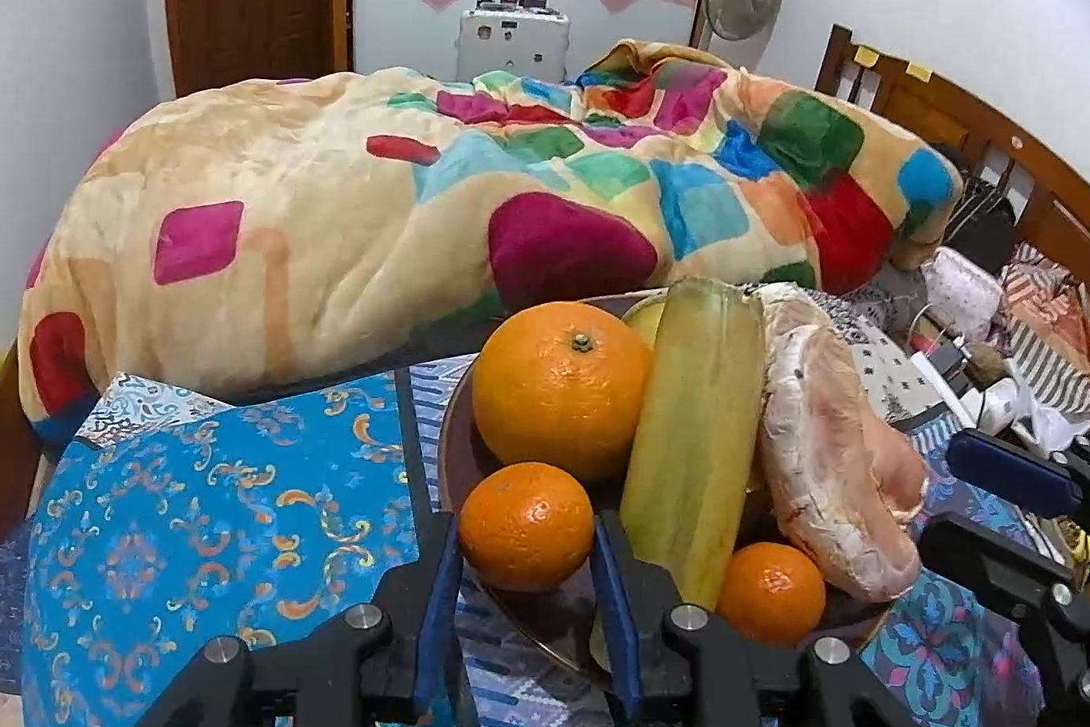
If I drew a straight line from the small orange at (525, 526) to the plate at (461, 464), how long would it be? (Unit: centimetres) 6.7 cm
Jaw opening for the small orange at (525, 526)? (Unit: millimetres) 32 mm
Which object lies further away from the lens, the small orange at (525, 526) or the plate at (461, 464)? the plate
